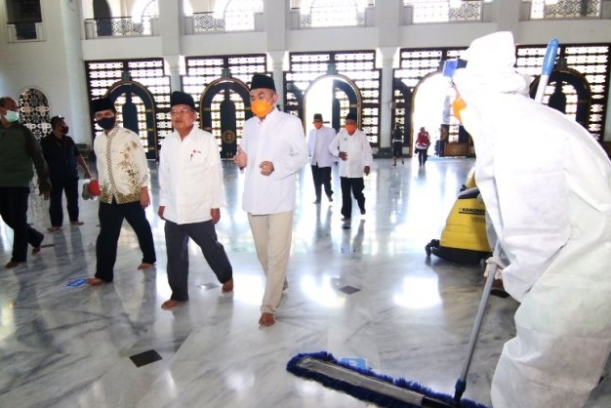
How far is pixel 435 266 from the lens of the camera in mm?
4081

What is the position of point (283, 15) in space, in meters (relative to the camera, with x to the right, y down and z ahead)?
(-0.75, -6.38, 15.13)

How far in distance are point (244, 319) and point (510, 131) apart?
2.21 meters

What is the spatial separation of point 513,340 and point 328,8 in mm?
16966

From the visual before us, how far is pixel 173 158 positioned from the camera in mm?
3205

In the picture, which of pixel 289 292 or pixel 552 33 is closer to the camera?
pixel 289 292

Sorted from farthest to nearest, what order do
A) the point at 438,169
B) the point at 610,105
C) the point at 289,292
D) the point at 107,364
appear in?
the point at 610,105
the point at 438,169
the point at 289,292
the point at 107,364

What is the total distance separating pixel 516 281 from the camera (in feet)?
4.60

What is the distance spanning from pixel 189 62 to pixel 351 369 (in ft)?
52.0

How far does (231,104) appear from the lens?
16314 millimetres

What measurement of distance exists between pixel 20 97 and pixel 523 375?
772 inches

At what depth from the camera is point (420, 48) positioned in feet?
50.6

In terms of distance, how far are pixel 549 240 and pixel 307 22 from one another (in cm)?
1578

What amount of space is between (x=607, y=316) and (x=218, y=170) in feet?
8.63

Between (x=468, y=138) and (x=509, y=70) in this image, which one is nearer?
(x=509, y=70)

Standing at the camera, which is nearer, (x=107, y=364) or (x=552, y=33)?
(x=107, y=364)

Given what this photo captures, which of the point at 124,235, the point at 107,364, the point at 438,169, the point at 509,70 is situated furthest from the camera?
the point at 438,169

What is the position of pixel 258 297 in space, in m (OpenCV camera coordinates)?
(-0.37, 0.73, 3.42)

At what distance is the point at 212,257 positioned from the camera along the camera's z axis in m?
3.44

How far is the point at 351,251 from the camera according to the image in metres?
4.62

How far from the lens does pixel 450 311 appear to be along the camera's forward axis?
3104 millimetres

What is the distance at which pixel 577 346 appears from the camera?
4.31ft

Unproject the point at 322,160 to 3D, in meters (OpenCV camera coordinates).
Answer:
(0.27, -0.68, 7.00)
